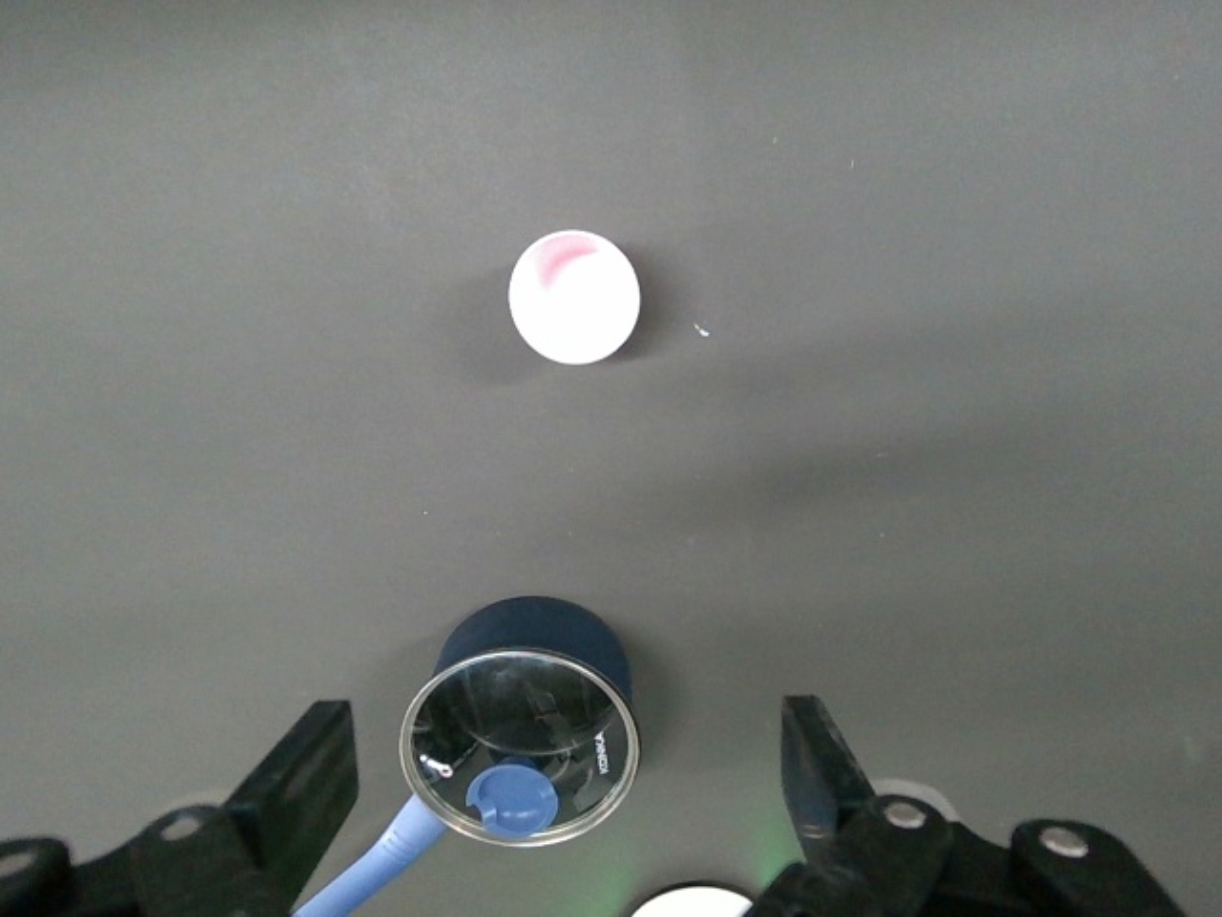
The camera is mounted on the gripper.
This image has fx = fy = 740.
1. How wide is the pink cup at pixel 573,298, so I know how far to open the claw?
approx. 7.6 cm
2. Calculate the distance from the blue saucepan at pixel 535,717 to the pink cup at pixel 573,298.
approx. 31.0 cm
